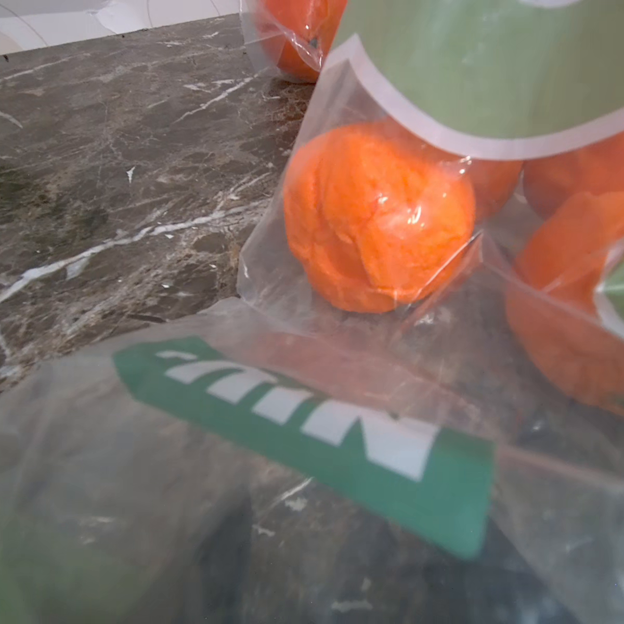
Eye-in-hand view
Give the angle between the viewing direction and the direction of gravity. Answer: 41°.
